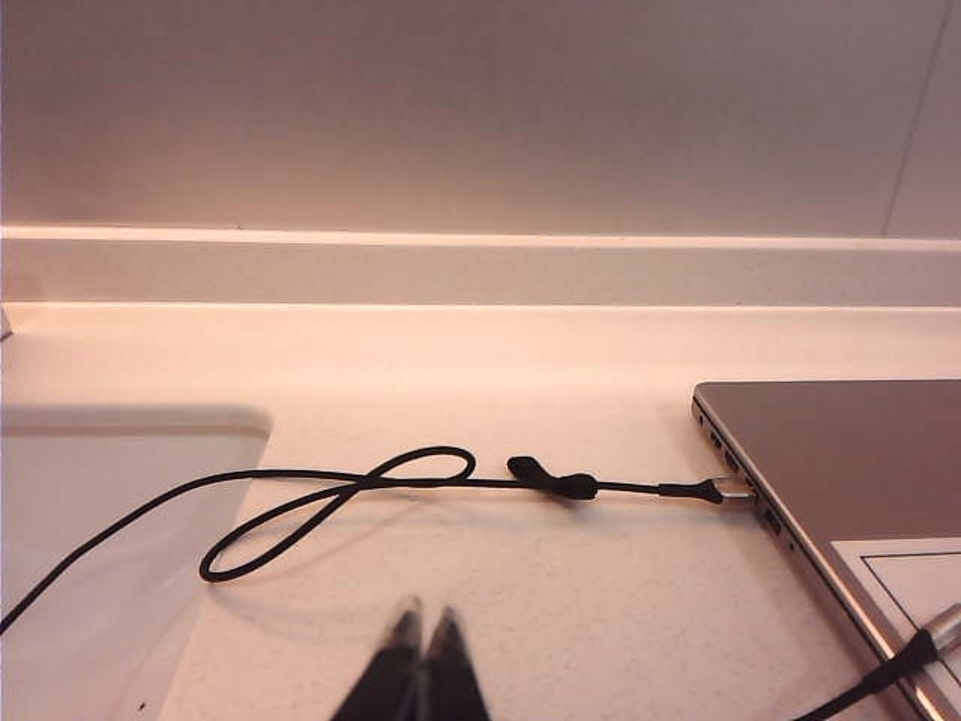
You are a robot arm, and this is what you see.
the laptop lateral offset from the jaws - 0.169 m to the right
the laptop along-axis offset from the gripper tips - 0.187 m
